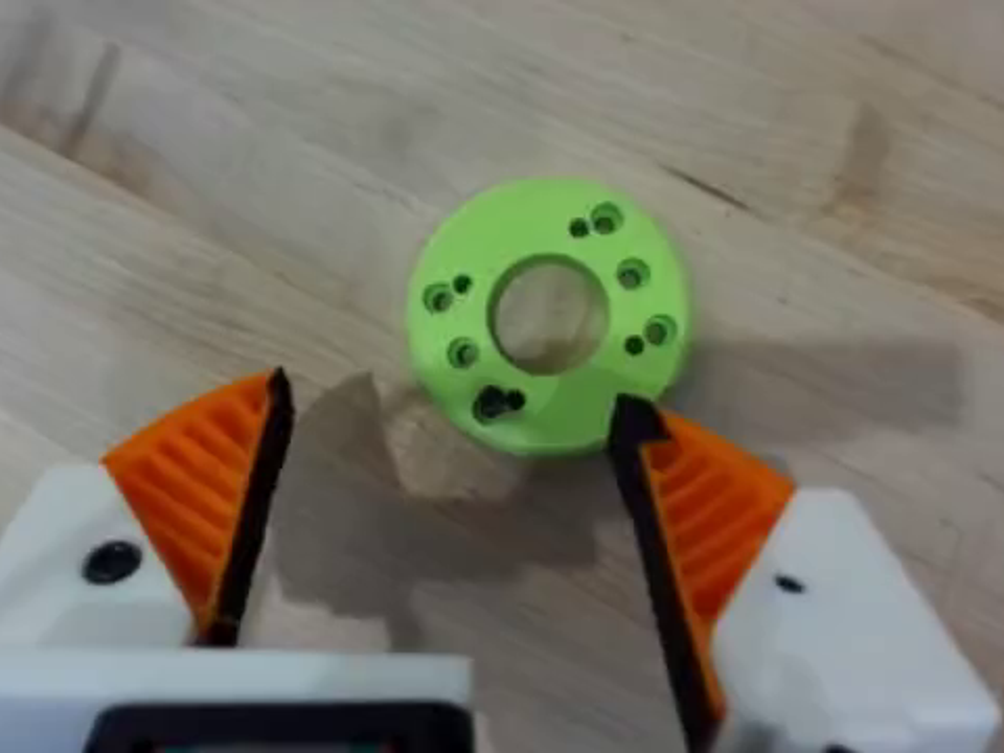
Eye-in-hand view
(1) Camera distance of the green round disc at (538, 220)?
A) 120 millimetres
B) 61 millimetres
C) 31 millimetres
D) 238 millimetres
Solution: D
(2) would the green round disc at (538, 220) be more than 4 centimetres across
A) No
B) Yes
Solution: B
